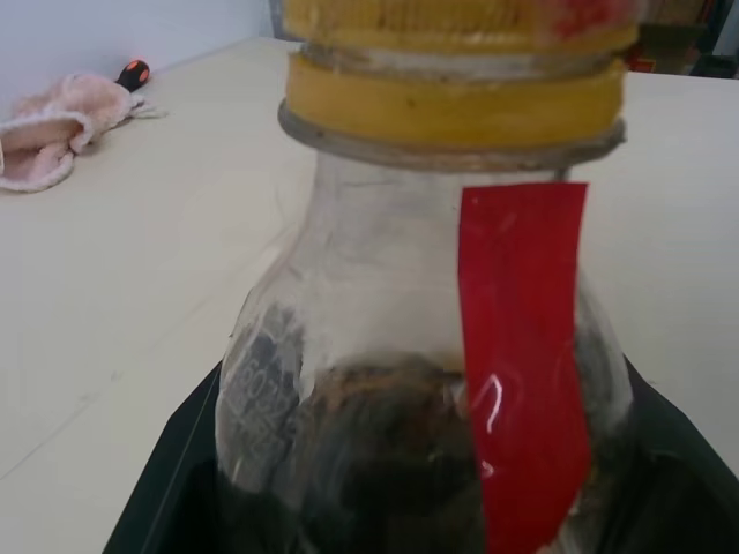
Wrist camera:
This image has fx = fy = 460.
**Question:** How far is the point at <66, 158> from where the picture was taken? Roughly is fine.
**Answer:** It's about 40 centimetres away.

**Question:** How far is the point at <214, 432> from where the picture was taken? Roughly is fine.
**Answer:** It's about 7 centimetres away.

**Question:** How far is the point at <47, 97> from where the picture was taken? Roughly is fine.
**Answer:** It's about 46 centimetres away.

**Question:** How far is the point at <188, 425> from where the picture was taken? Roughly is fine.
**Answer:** It's about 7 centimetres away.

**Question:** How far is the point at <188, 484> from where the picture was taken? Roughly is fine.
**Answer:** It's about 6 centimetres away.

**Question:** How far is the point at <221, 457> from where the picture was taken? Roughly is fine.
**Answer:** It's about 7 centimetres away.

